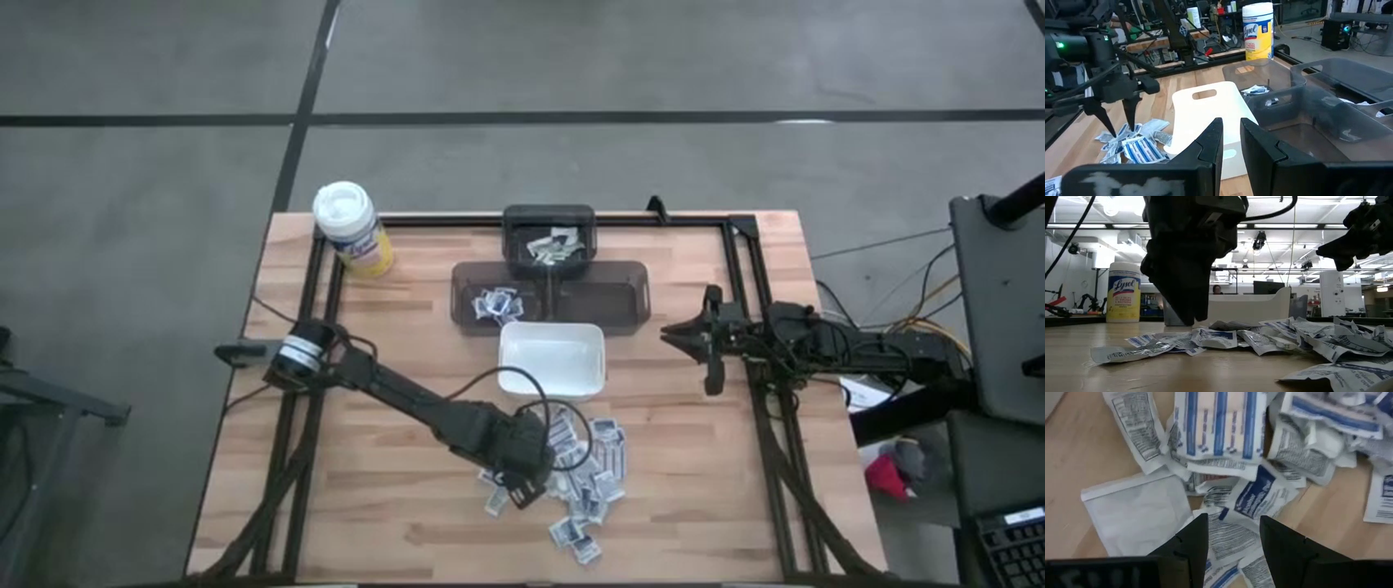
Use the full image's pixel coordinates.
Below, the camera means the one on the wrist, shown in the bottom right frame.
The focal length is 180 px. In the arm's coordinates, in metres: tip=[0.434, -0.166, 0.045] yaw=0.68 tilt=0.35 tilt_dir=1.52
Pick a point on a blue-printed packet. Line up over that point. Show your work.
Blue-printed packet: at (1254, 498)
Where the gripper would land: (1228, 516)
Gap right in the picture ≈ 0.019 m
Gap up in the picture ≈ 0.012 m
Picture right, in the arm's axes = (cos(yaw), sin(yaw)) = (cos(0.68), sin(0.68)) = (0.778, 0.629)
Picture up, in the arm's axes = (-sin(yaw), cos(yaw)) = (-0.629, 0.778)
Move = gap right * picture right + gap up * picture up = 0.019 * (0.778, 0.629) + 0.012 * (-0.629, 0.778) = (0.007, 0.021) m
New position = tip + move = (0.434, -0.166) + (0.007, 0.021) = (0.441, -0.145) m
Length of the move = sqrt(0.007^2 + 0.021^2) = 0.022 m
Lined up to begin with (within 0.02 m)? 0.022 >= 0.02, so no
